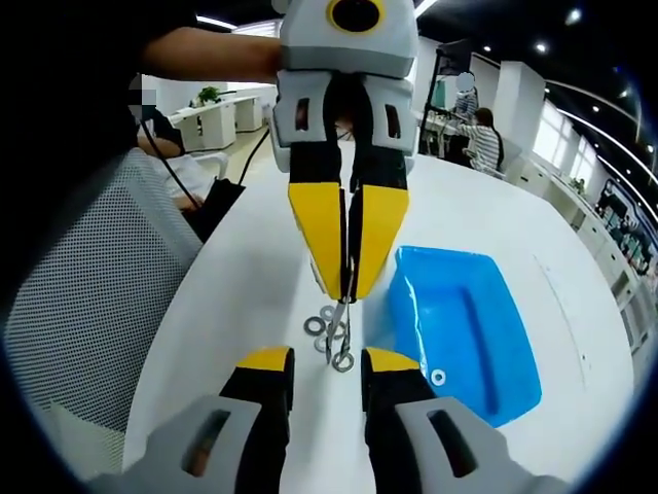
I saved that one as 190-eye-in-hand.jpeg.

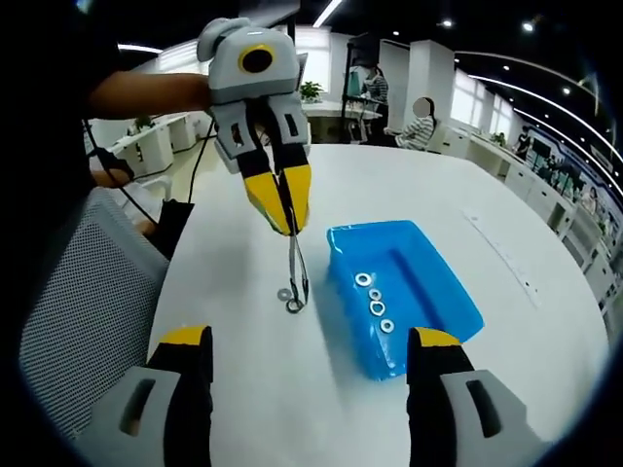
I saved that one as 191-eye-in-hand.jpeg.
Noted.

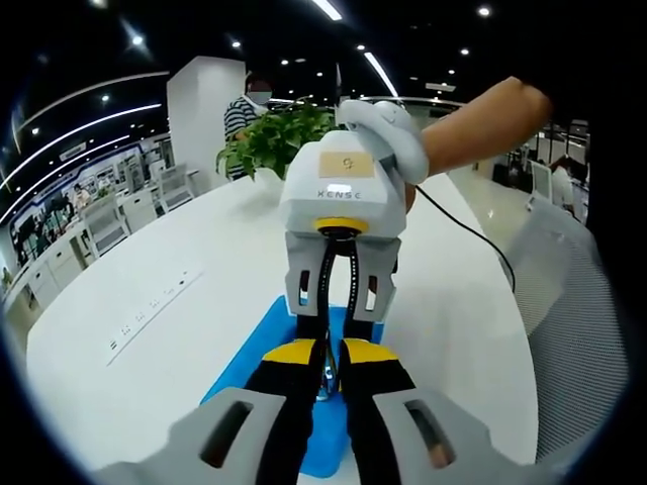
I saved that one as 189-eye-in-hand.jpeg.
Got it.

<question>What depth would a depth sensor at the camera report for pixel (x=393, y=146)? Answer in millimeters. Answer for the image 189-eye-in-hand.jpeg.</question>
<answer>94</answer>
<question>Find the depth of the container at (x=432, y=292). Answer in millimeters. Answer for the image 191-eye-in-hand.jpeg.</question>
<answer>210</answer>
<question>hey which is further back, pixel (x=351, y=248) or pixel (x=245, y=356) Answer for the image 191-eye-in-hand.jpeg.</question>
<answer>pixel (x=351, y=248)</answer>
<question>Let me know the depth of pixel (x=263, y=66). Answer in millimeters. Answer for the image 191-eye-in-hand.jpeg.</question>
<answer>118</answer>
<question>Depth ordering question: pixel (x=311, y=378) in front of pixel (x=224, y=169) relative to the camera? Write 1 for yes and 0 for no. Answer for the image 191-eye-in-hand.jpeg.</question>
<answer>1</answer>
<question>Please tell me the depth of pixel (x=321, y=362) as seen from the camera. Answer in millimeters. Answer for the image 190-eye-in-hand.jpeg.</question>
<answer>162</answer>
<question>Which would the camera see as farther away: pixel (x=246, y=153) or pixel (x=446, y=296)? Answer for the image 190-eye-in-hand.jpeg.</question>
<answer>pixel (x=246, y=153)</answer>
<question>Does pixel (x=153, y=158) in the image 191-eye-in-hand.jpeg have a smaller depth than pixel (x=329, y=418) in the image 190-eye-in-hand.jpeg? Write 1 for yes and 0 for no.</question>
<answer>0</answer>
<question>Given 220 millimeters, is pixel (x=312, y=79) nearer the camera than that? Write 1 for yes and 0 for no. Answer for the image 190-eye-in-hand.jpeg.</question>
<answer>1</answer>
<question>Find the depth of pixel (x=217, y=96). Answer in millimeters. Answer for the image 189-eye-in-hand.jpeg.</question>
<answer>2254</answer>
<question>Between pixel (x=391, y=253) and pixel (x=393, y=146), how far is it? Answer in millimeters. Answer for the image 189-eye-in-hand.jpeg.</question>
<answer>80</answer>
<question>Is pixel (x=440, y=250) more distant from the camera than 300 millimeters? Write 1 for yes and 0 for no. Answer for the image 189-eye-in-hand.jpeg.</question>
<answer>1</answer>
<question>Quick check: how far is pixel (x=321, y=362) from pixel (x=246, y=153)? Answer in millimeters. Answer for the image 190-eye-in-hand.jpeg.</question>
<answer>2964</answer>
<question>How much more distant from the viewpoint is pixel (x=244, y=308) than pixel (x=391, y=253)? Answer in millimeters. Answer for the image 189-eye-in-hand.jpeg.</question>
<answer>141</answer>
